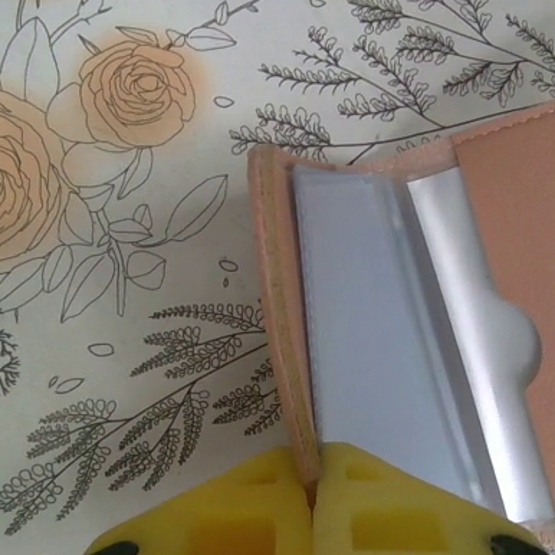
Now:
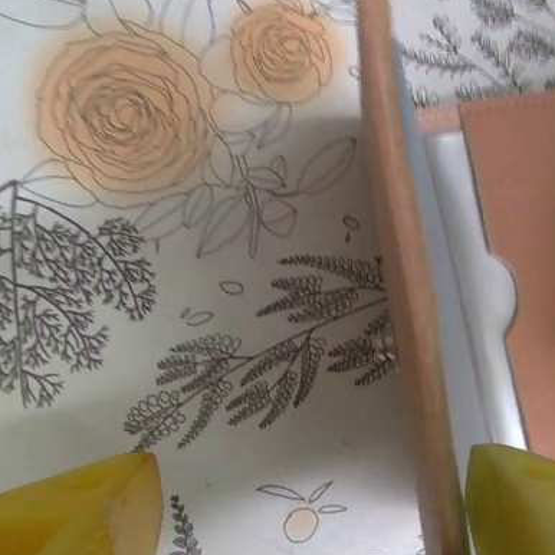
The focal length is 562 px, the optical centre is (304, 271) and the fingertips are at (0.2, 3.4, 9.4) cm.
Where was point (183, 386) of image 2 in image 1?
[57, 456]
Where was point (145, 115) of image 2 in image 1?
out of view
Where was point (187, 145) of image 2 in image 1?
[40, 206]
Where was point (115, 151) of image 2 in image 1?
out of view
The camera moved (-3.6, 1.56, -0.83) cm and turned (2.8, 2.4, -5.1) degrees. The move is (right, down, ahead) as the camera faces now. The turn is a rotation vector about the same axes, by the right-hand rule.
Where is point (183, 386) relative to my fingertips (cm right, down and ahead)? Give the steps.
Match in image 1: (57, 456)
Lens distortion: small
Without the rotation = (57, 456) rotated by (-2.8, -2.4, 5.1) degrees = (6, 466)
Shift in x = 6 - 183 = -177 px
Pixels from centre = 6 - 304 = -298 px
Depth = (focal length * move right - pixels from centre * move ahead) / shift = (562 * (-3.6) - (-298) * (-0.83)) / (-177) = (-2023.2 - 247.34) / (-177) = -2270.54 / (-177) = 12.8 cm
Right of the camera = (x - centre x) * depth / focal length = (183 - 304) * 12.8 / 562 = -2.8 cm
Down from the camera = (y - centre y) * depth / focal length = (386 - 271) * 12.8 / 562 = 2.6 cm
From the fingertips = (right, down, depth) - fingertips = (-2.8, 2.6, 12.8) - (0.2, 3.4, 9.4) = (-3.0, -0.8, 3.4) cm
Is that point where the fingertips would close? no
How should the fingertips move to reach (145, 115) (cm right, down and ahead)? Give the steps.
Match in image 1: out of view, so can't triangulate
Estimated depth: about 13.0 cm
Right of the camera = (x - centre x) * depth / focal length = (145 - 304) * 13.0 / 562 = -3.7 cm
Down from the camera = (y - centre y) * depth / focal length = (115 - 271) * 13.0 / 562 = -3.6 cm
From the fingertips = (right, down, depth) - fingertips = (-3.7, -3.6, 13.0) - (0.2, 3.4, 9.4) = (-3.9, -7.0, 3.6) cm
Is that point where the fingertips would close? no
